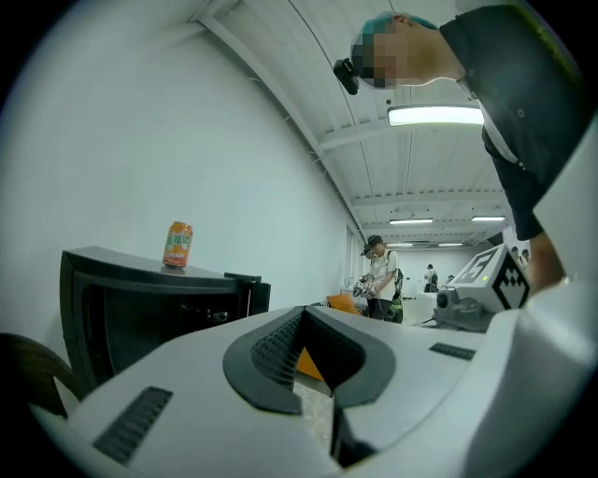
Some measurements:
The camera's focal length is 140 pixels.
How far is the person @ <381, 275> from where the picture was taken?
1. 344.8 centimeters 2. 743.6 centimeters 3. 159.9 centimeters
3. 159.9 centimeters
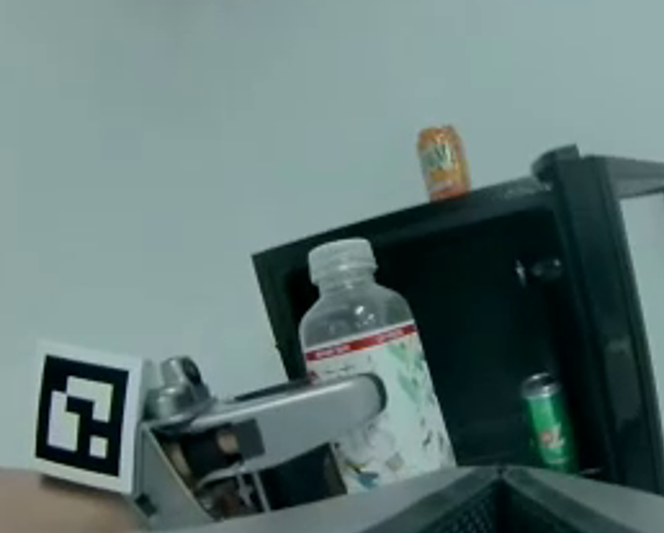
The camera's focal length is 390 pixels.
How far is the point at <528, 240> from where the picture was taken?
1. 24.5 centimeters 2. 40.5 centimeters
2. 40.5 centimeters
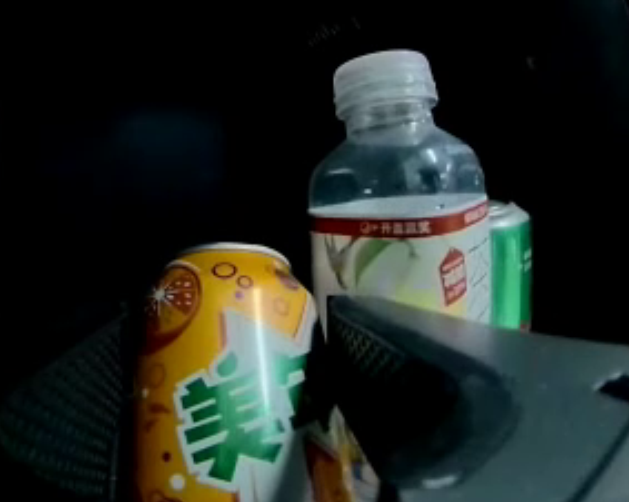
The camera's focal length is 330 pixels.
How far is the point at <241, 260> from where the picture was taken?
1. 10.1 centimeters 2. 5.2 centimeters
1. 10.1 centimeters
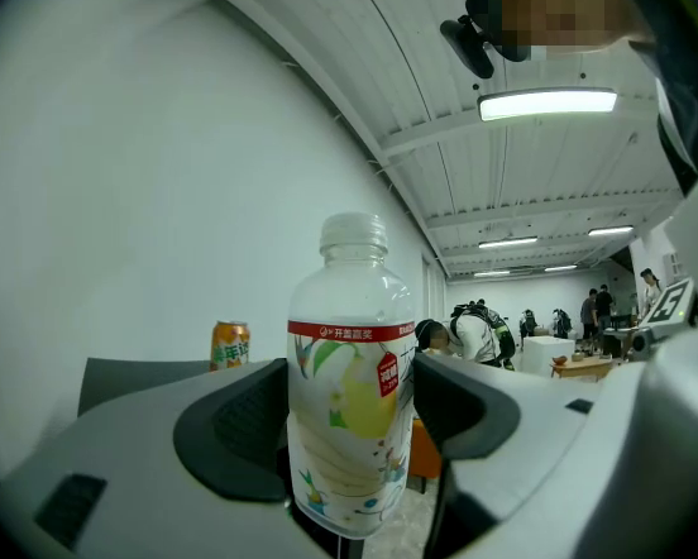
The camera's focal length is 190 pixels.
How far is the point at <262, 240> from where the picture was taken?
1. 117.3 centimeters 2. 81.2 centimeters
2. 81.2 centimeters
